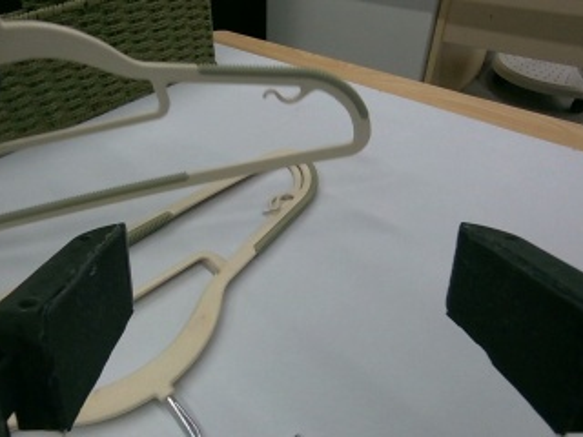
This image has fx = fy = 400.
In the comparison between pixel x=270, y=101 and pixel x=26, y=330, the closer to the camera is pixel x=26, y=330.
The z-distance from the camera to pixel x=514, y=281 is 8.4 cm.
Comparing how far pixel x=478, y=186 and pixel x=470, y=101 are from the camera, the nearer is pixel x=478, y=186.
